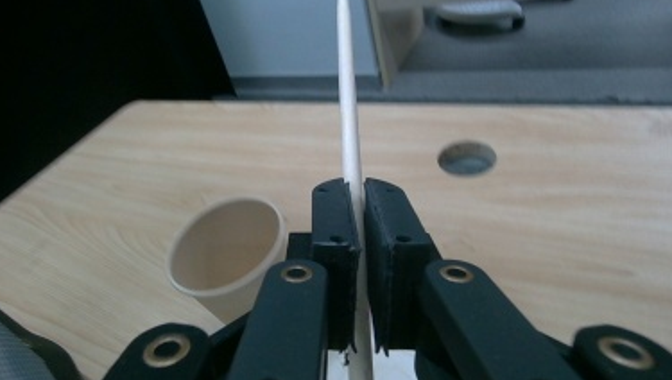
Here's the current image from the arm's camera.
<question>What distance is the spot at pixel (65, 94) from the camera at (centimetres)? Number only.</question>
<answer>133.5</answer>
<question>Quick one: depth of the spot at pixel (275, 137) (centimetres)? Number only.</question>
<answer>45.9</answer>
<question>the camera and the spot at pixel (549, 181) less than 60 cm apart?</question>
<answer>yes</answer>
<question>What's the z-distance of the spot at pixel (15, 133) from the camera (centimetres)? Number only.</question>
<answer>122.2</answer>
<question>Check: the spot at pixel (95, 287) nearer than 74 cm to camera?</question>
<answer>yes</answer>
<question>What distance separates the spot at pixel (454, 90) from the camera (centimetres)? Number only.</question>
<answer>152.6</answer>
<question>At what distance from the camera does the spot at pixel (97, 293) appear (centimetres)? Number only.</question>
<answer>34.0</answer>
